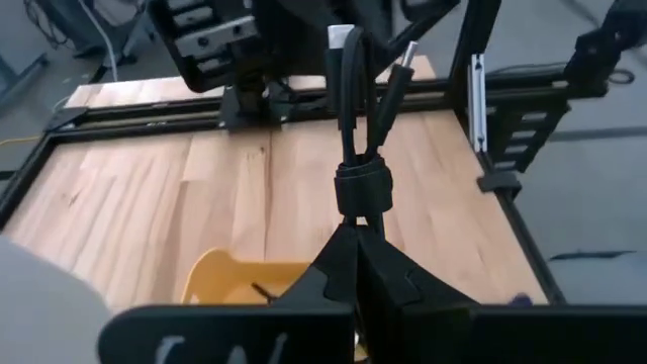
<question>Which is the closer of the two, the point at column 615, row 188 or the point at column 56, row 64?
A. the point at column 615, row 188
B. the point at column 56, row 64</question>
<answer>A</answer>
<question>If you stretched a string from the point at column 615, row 188 straight to the point at column 64, row 153, how long would it be?
A. 3412 mm
B. 5765 mm
C. 2020 mm</question>
<answer>C</answer>
<question>Compute the depth of the point at column 270, row 135 in camera coordinates.
A. 396 mm
B. 580 mm
C. 271 mm
D. 850 mm</question>
<answer>B</answer>
<question>How much farther off is the point at column 64, row 153 than the point at column 468, row 191?
A. 91 mm
B. 59 mm</question>
<answer>A</answer>
<question>Find the depth of the point at column 254, row 150.
A. 363 mm
B. 152 mm
C. 235 mm
D. 560 mm</question>
<answer>D</answer>
